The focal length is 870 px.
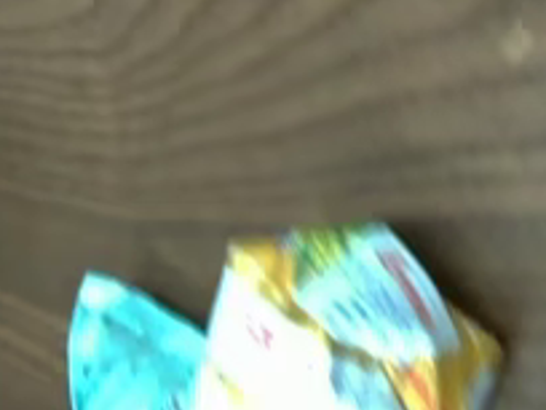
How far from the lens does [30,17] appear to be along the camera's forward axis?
35.4 centimetres

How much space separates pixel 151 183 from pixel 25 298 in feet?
0.303

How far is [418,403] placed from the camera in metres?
0.181

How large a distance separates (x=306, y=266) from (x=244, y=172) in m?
0.075

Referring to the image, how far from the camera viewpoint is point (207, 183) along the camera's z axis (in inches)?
10.83

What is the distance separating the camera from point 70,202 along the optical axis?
331 millimetres

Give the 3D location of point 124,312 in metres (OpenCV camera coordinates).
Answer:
(-0.044, 0.032, 0.270)

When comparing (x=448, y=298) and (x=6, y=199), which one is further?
(x=6, y=199)

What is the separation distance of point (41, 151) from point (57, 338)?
0.073m

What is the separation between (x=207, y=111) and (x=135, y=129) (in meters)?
0.038

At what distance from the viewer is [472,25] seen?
20.6cm

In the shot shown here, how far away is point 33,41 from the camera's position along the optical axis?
0.352m

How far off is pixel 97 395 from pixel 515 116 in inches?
5.70

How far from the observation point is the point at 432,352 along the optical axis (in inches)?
7.16

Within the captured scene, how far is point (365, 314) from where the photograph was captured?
0.604ft

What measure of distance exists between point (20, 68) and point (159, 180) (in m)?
0.106

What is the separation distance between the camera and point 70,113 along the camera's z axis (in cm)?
33.2

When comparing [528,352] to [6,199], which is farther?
[6,199]

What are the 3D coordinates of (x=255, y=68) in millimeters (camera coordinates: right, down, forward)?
(-5, -41, 260)

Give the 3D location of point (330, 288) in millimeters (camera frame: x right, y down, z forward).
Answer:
(13, 18, 189)
